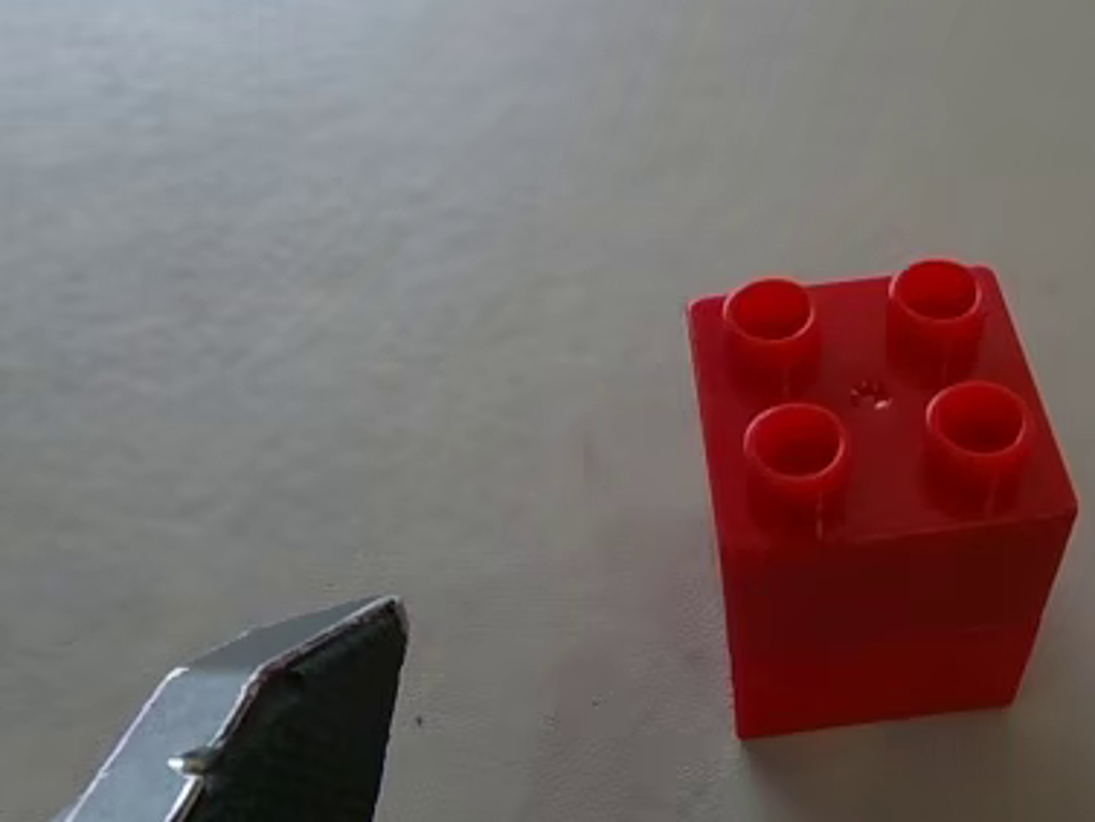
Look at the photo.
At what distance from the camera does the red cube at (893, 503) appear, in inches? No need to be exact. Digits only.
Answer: 4
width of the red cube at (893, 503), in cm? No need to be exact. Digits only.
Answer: 3
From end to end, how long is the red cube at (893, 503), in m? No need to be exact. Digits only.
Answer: 0.05
